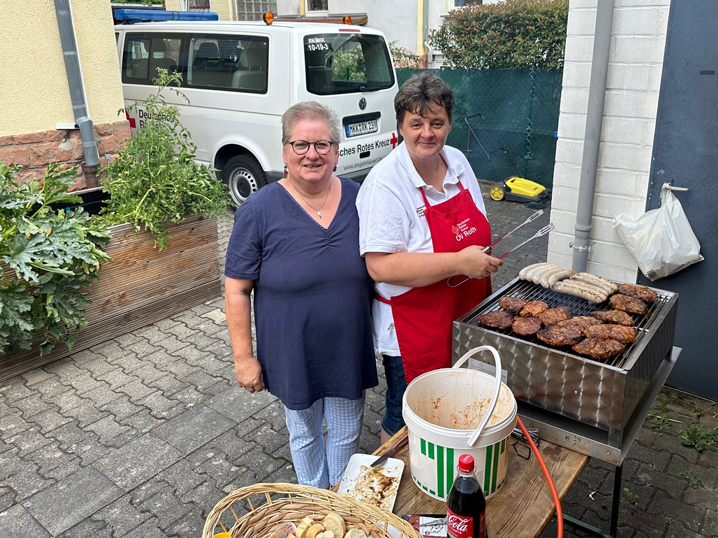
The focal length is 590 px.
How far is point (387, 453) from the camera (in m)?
2.051
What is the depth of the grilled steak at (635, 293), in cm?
268.0
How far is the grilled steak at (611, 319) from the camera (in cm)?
243.0
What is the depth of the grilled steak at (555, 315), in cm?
244.9
